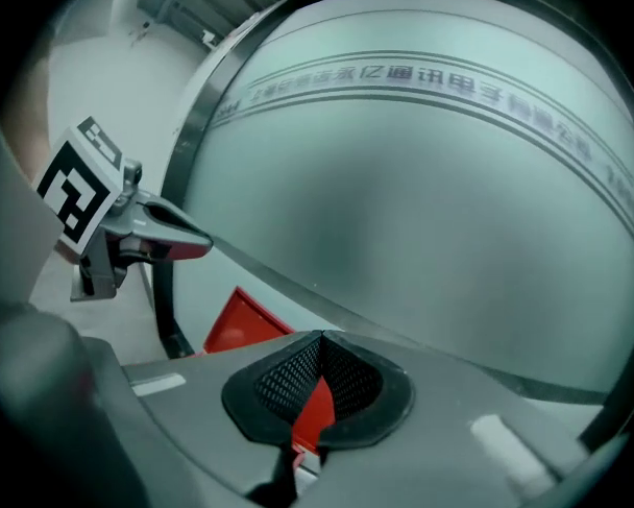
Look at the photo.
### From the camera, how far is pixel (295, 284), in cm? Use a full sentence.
The range from the camera to pixel (295, 284) is 30.8 centimetres.

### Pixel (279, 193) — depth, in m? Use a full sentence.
Pixel (279, 193) lies at roughly 0.325 metres from the camera.

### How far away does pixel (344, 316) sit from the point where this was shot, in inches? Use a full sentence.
In camera coordinates, pixel (344, 316) has a depth of 10.3 inches.

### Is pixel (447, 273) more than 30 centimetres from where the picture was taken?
no

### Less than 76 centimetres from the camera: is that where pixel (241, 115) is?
yes

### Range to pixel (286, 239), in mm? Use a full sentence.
Pixel (286, 239) sits 316 millimetres from the camera.

